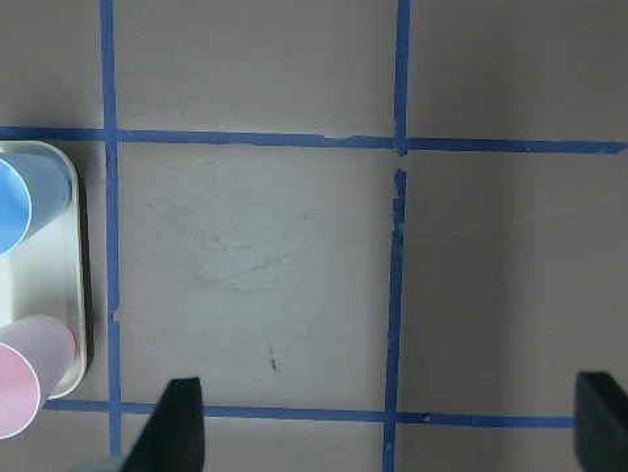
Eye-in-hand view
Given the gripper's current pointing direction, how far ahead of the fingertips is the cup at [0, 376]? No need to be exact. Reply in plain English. 30 centimetres more.
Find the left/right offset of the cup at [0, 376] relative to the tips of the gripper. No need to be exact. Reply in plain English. Close to 28 centimetres left.
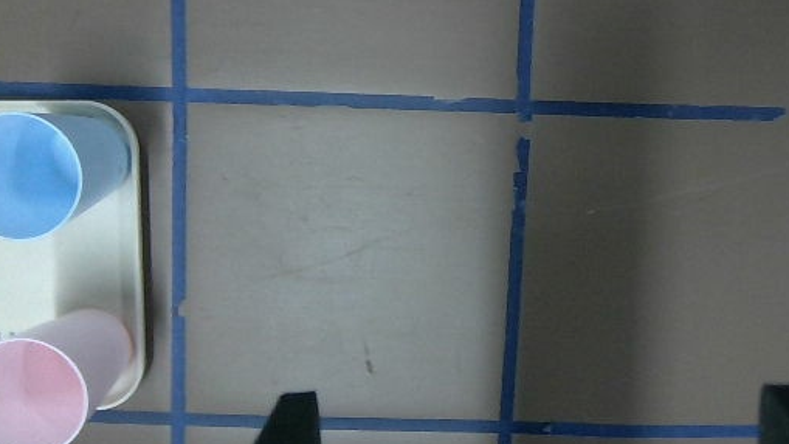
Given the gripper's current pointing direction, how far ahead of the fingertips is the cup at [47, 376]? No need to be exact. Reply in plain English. 30 centimetres more.
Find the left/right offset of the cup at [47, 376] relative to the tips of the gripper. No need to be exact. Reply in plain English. Close to 30 centimetres left.
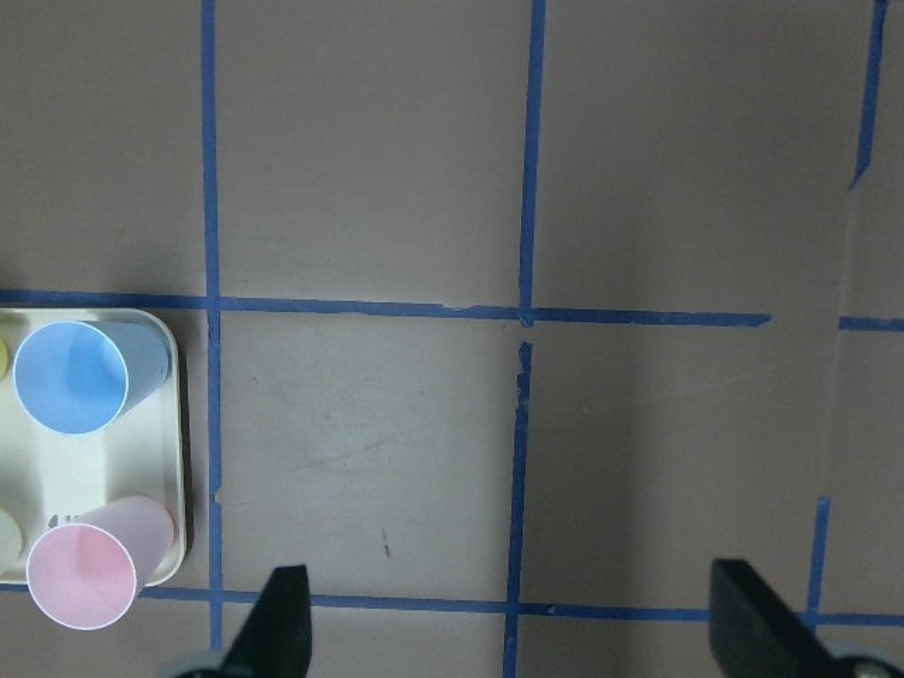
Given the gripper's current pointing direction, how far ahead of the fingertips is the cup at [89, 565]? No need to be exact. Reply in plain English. 30 centimetres more.
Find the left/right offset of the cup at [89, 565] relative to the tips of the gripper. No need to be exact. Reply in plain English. Close to 28 centimetres left.
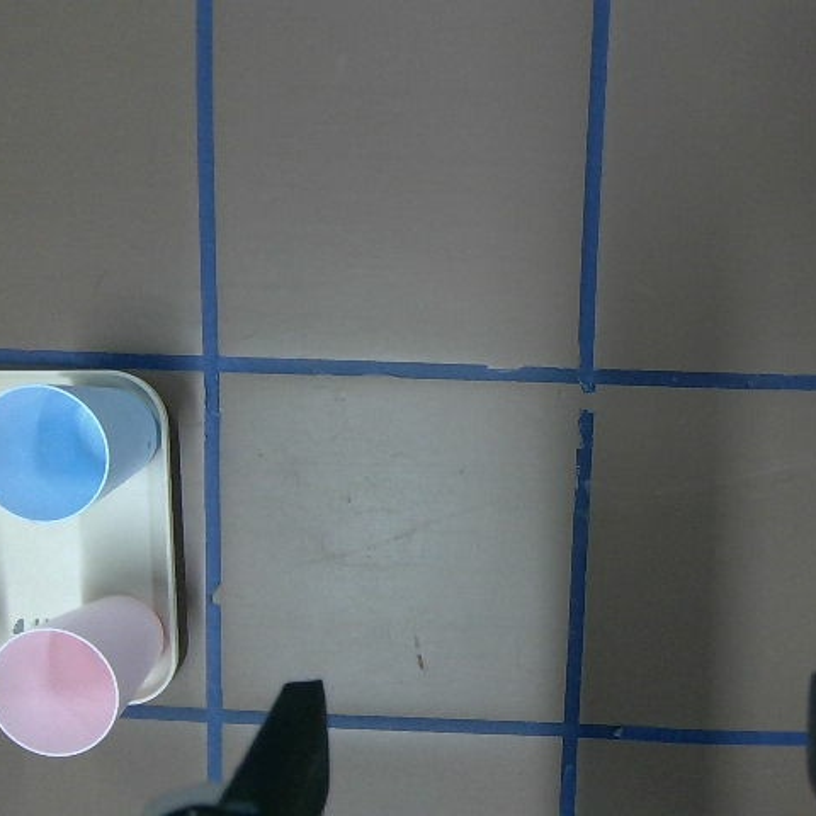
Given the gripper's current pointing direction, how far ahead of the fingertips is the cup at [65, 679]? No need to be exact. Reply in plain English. 30 centimetres more.
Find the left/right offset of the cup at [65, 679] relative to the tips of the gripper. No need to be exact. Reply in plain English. Close to 28 centimetres left.
